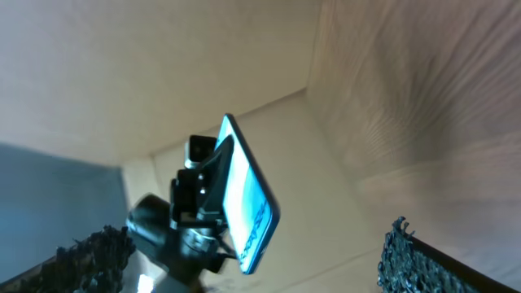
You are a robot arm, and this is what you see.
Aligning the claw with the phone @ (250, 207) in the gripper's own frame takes 1 centimeter to the left and 6 centimeters down.
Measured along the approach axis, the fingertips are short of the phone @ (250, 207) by 10 centimeters.
